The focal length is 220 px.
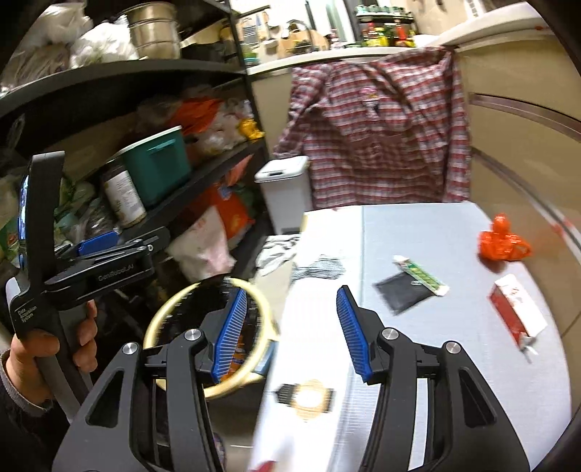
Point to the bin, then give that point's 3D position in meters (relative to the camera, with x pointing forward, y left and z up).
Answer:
[163, 312], at (0.425, 0.284, -0.167)

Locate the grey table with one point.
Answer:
(428,398)

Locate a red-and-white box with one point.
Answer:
(516, 309)

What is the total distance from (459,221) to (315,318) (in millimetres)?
420

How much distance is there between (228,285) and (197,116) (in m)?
0.562

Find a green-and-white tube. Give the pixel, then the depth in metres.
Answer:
(421, 274), 0.335 metres

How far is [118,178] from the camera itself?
0.344 metres

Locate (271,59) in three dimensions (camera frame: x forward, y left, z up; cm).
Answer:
(118.9, 13.0, 125.7)

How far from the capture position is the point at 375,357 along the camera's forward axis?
0.218 ft

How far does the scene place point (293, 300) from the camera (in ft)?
1.211

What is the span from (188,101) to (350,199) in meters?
0.864

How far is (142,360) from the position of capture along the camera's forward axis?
0.194 feet

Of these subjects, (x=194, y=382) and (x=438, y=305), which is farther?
(x=438, y=305)

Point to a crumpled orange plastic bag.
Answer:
[503, 243]

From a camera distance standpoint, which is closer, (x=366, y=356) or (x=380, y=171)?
(x=366, y=356)

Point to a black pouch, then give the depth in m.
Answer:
(401, 292), 0.322 m

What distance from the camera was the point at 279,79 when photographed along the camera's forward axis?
83.2 centimetres

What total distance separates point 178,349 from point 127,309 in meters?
0.574

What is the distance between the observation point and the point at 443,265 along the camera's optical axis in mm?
341

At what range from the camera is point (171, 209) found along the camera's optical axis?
0.470 metres

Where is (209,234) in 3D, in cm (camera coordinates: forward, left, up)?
(68.1, 25.8, 1.3)

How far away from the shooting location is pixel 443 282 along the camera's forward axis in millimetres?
312
